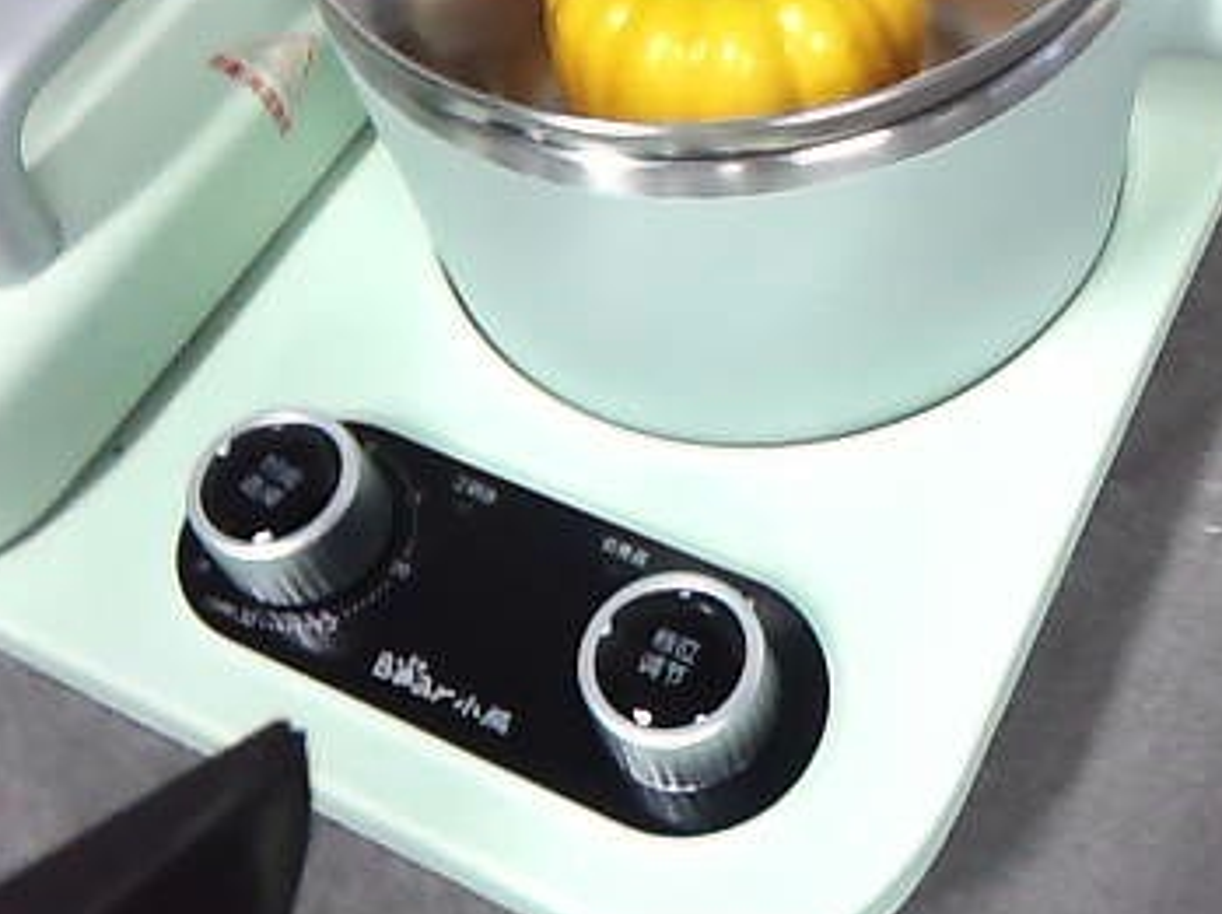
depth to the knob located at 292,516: 29.1 cm
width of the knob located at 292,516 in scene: 3.2 cm
